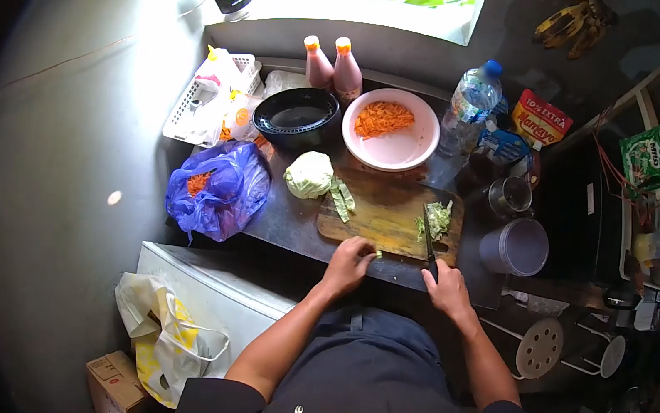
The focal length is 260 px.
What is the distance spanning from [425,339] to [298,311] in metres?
0.28

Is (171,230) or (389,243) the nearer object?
(389,243)

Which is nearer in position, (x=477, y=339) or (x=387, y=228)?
(x=477, y=339)

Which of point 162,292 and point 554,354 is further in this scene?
point 554,354

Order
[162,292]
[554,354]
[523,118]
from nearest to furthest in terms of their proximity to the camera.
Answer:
1. [523,118]
2. [162,292]
3. [554,354]

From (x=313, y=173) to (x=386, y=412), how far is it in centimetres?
48.9

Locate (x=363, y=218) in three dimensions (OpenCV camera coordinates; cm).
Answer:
(8.0, 2.8, 60.0)

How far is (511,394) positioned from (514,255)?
11.00 inches

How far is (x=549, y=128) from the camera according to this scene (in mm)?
394

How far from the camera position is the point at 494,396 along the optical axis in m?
0.29

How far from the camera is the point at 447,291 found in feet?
1.46

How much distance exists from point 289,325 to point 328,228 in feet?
0.86

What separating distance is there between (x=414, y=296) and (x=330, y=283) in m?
0.53

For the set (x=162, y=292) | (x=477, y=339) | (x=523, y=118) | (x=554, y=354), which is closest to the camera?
(x=477, y=339)

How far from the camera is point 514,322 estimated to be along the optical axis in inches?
48.59

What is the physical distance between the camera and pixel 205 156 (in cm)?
62.1

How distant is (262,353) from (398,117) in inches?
24.09

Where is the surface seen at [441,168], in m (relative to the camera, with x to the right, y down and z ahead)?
(0.367, -0.129, 0.782)

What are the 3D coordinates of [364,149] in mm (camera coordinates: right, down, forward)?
(87, -146, 635)

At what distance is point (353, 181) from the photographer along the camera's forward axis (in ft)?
2.06

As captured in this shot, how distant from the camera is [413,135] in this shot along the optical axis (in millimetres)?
637

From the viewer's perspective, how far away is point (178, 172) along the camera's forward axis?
576mm

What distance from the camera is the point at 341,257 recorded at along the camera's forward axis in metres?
0.50
